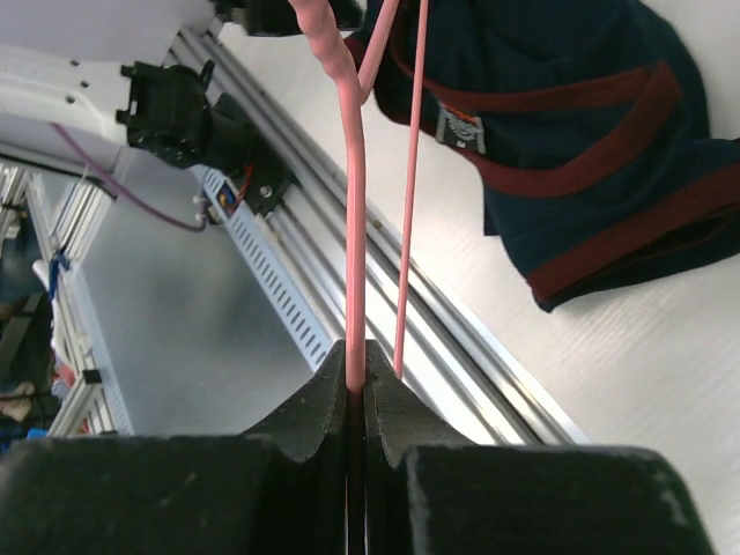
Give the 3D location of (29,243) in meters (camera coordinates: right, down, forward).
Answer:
(-0.973, -0.109, 1.279)

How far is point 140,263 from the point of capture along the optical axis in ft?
2.356

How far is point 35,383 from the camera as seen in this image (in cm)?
331.1

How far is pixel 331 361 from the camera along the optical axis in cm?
11.6

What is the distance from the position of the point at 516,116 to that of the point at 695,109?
0.322 feet

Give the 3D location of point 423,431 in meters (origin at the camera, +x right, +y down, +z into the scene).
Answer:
(0.009, 0.025, 0.075)

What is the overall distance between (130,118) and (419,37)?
289 millimetres

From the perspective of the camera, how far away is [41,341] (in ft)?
10.806

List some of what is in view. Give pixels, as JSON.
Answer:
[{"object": "wire", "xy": [354, 231]}]

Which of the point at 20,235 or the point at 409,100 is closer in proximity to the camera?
the point at 409,100

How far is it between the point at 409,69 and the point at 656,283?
0.217 meters

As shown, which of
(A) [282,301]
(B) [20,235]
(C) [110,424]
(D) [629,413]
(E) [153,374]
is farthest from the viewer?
(B) [20,235]

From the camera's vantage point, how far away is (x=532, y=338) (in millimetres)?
331

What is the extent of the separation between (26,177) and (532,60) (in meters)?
1.317

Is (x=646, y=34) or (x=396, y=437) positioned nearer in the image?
(x=396, y=437)

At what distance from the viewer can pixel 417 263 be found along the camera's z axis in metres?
0.398

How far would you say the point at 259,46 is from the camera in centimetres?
57.1

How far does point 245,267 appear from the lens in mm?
545
